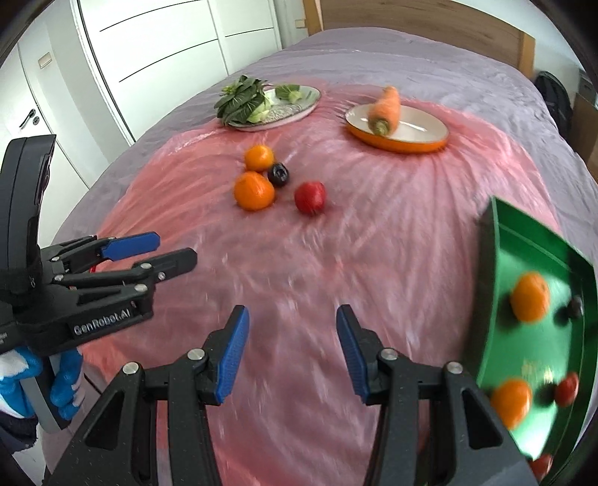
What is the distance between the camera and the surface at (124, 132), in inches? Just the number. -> 26.8
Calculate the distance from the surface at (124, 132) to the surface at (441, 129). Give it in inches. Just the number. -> 42.2
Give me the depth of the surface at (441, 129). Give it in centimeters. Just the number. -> 26.8
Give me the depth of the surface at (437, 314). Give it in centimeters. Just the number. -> 14.4
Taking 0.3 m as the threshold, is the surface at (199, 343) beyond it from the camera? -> No
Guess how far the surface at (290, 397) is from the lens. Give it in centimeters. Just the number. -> 13.4
